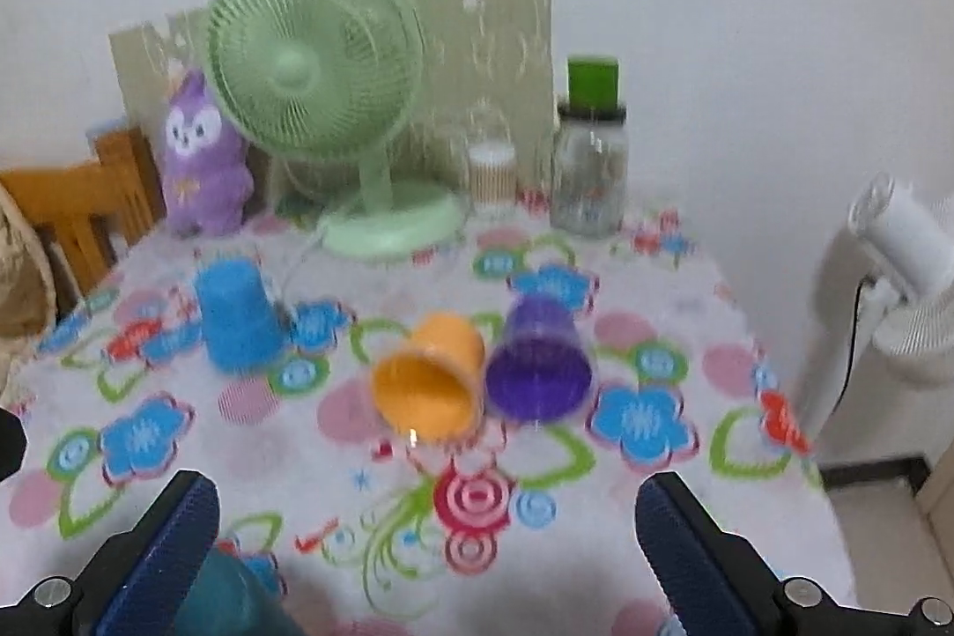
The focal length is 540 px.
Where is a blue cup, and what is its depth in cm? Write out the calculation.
Pixel: (246, 334)
Endpoints: (221, 262), (256, 369)
Apparent span = sqrt((256 - 221)**2 + (369 - 262)**2) = 113 px
Physical span ~ 9.1 cm
Distance = focal length * physical span / apparent span = 540 * 9.1 / 113 = 43.5 cm
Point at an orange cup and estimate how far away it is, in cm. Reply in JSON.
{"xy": [427, 390], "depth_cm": 38.8}
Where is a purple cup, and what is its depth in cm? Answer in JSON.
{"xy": [540, 366], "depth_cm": 40.0}
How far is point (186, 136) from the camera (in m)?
0.601
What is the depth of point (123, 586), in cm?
6.9
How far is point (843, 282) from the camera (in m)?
0.686
